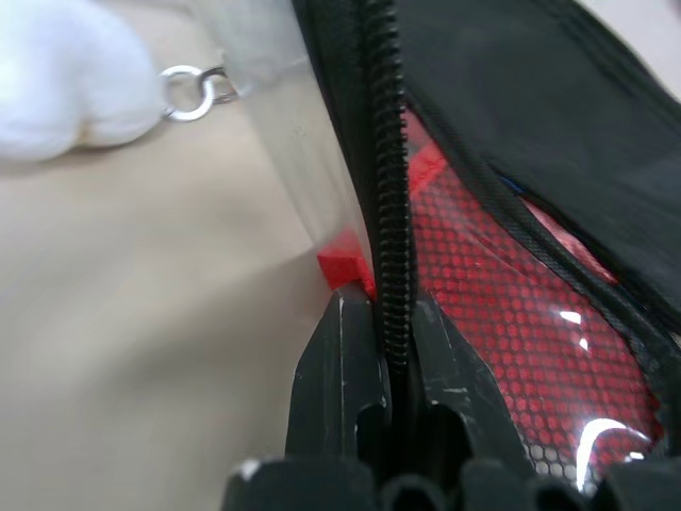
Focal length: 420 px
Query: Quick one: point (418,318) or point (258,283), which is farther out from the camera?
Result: It's point (258,283).
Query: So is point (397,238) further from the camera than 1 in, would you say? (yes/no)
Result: yes
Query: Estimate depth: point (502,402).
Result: About 2.4 in from the camera.
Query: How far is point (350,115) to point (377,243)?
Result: About 0.8 in, straight-line.
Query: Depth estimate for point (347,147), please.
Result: 2.6 in.
